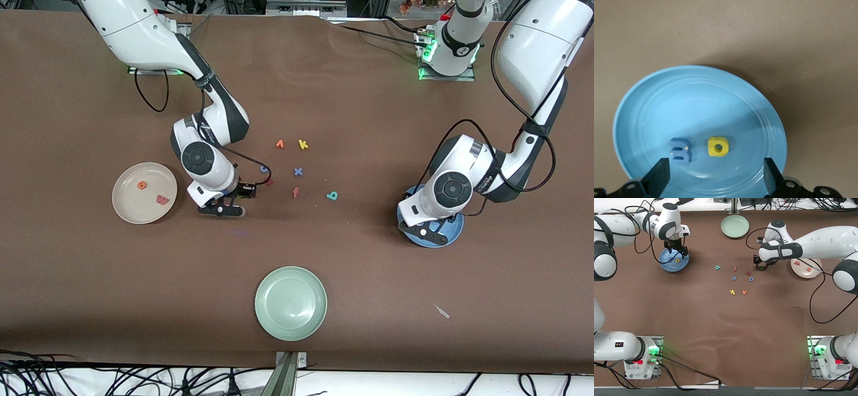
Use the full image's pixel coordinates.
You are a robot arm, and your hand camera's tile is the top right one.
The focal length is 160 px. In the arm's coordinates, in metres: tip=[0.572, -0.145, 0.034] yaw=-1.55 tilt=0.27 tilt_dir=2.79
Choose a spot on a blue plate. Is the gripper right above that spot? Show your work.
Blue plate: at (643, 106)
Where the gripper would land: (720, 145)
Offset right in the image ≈ -0.088 m
Offset up in the image ≈ 0.048 m
Image right, in the arm's axes = (cos(yaw), sin(yaw)) = (cos(-1.55), sin(-1.55)) = (0.021, -1.000)
Image up, in the arm's axes = (-sin(yaw), cos(yaw)) = (1.000, 0.021)
Move = offset right · image right + offset up · image up = -0.088 · (0.021, -1.000) + 0.048 · (1.000, 0.021) = (0.046, 0.089) m
New position = tip + move = (0.572, -0.145) + (0.046, 0.089) = (0.618, -0.056) m
Length of the move = √(0.046² + 0.089²) = 0.100 m
Lined up (within 0.02 m)? 0.100 ≥ 0.02, so no
